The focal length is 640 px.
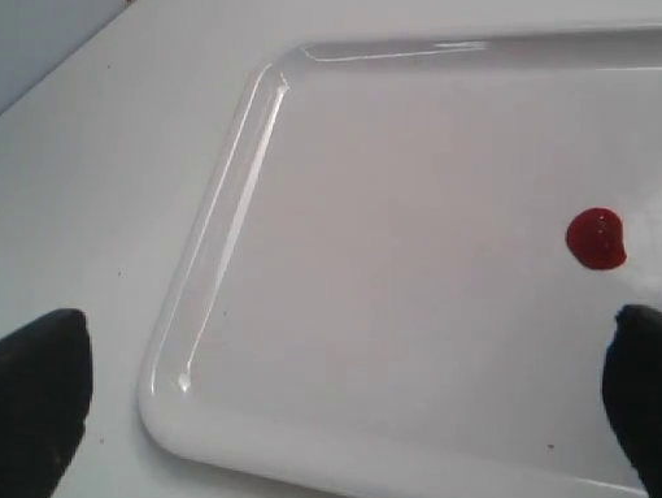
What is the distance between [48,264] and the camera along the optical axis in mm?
302

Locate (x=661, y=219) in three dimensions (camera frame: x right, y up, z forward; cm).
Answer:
(11.6, 1.1, 22.4)

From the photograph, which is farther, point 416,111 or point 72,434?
point 416,111

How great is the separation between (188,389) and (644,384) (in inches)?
7.27

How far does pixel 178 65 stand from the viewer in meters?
0.341

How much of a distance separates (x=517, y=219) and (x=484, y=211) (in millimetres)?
13

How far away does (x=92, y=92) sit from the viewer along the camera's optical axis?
0.351 m

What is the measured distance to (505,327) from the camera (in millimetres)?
223

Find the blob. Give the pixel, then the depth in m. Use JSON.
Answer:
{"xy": [596, 241], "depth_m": 0.227}

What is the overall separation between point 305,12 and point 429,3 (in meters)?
0.066

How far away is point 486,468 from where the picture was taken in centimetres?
20.5

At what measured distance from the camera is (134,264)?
0.941 feet

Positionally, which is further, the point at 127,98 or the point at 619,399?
the point at 127,98

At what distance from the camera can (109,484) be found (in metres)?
0.243

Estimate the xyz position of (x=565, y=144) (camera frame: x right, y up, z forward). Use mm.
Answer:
(92, 41, 249)

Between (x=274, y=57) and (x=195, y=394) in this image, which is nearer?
(x=195, y=394)

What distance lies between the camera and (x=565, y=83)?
261 mm

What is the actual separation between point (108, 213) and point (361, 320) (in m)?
0.140
